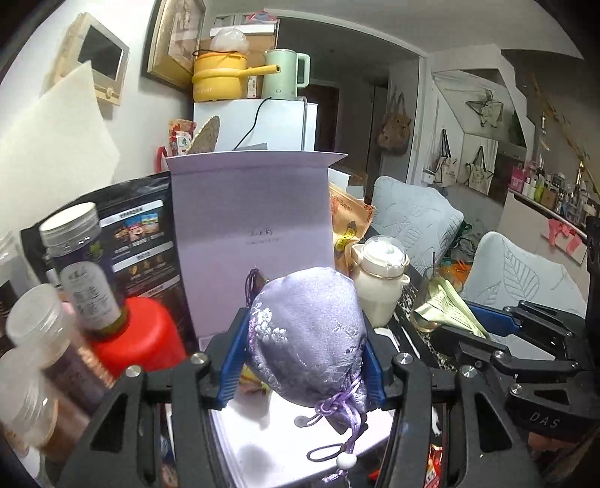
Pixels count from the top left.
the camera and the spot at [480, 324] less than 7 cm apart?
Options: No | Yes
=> No
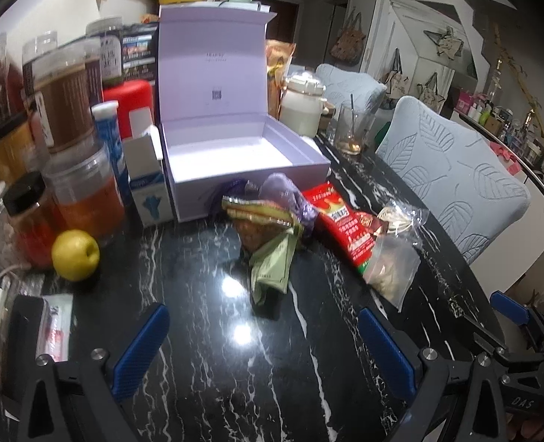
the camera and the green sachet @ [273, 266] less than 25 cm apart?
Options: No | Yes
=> Yes
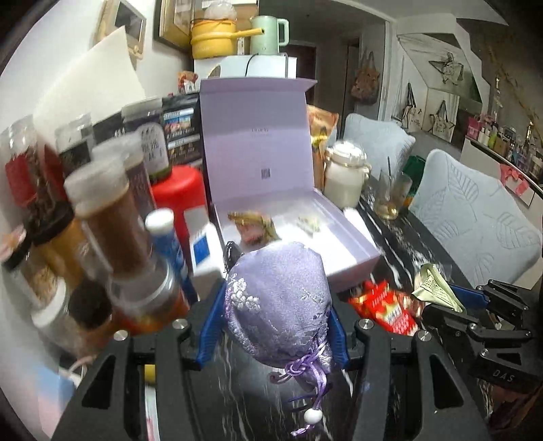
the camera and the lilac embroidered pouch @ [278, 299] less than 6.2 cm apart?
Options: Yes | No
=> No
